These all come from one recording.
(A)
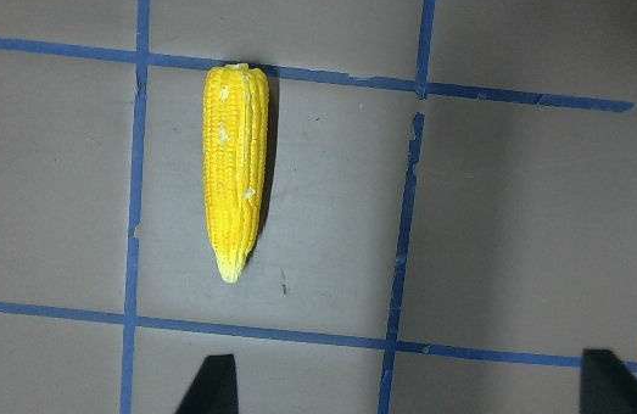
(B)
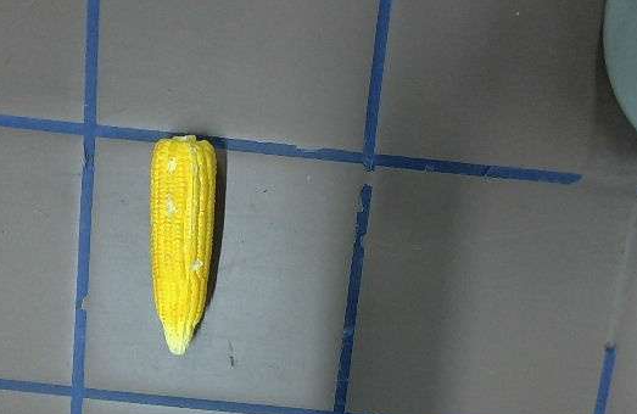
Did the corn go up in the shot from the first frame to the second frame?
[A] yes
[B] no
[B] no
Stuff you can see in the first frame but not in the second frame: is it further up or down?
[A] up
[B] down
[B] down
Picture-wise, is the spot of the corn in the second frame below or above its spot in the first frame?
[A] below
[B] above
[A] below
